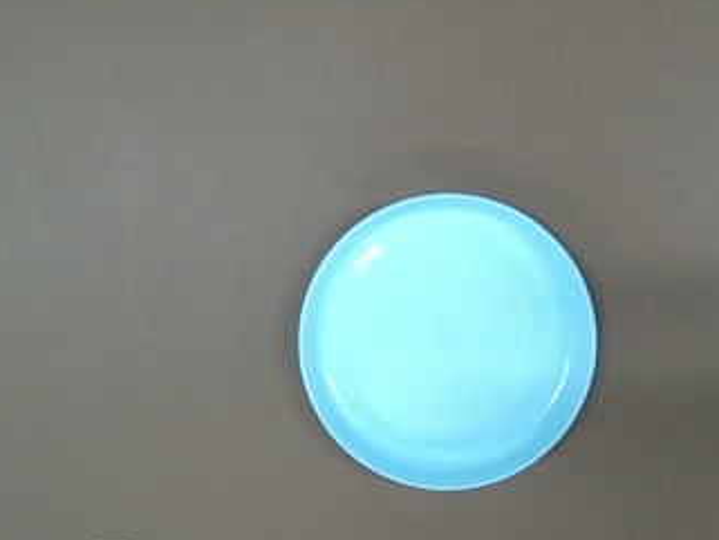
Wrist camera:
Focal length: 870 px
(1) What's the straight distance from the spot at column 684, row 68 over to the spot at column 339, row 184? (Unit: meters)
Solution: They're about 0.235 meters apart.
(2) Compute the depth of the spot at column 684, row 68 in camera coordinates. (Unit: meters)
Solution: Roughly 0.540 meters.
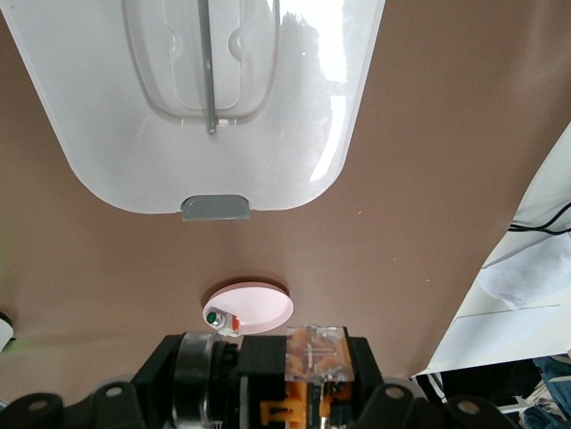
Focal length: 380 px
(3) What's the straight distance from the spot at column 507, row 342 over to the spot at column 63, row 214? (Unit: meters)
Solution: They're about 1.243 meters apart.
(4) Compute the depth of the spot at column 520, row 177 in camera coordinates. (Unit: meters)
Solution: Roughly 0.606 meters.
